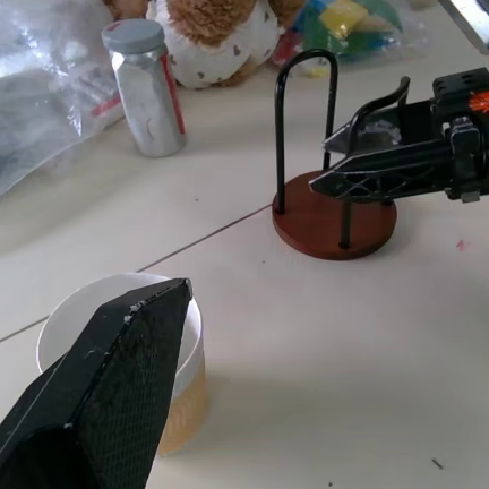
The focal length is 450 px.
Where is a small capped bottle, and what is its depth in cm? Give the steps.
Position in the image: (145, 88)
Edges: (119, 94), (173, 81)
Span in pixels = √((173 - 119)² + (94 - 81)²) = 56 px
Actual span ≈ 4.7 cm
Depth = focal length × actual span / span in pixels = 450 × 4.7 / 56 = 37.8 cm
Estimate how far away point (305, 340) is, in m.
0.30
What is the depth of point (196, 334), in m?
0.21
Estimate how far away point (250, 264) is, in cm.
34.2
